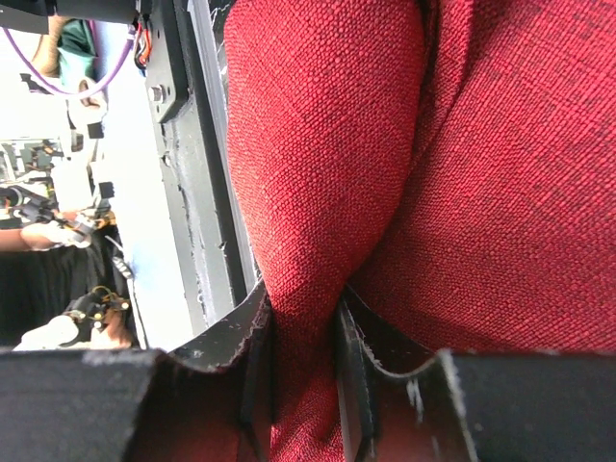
> Is distance camera to the point at (34, 38) smaller than 50 cm?
No
> Compared with the point at (390, 313), is the point at (456, 186) farther from the camera?
No
> Which one is closer to the lens, the point at (383, 231) or the point at (100, 30), in this image? Answer in a sentence.
Between the point at (100, 30) and the point at (383, 231), the nearer to the camera turns out to be the point at (383, 231).
> Find the distance between the point at (390, 313) and the point at (383, 231). Answer in cm. Answer in a sentence.
distance from the point at (390, 313) to the point at (383, 231) is roughly 2.8 cm
> If you measured straight from the point at (300, 387) to the point at (456, 186) with a ruler, what would you get, in cm? Answer in a sentence.
From the point at (300, 387) to the point at (456, 186) it is 7.4 cm.
> Tell which is farther away: the point at (300, 387) or the point at (538, 44). Answer in a sentence.
Depth comparison of the point at (300, 387) and the point at (538, 44): the farther is the point at (300, 387).
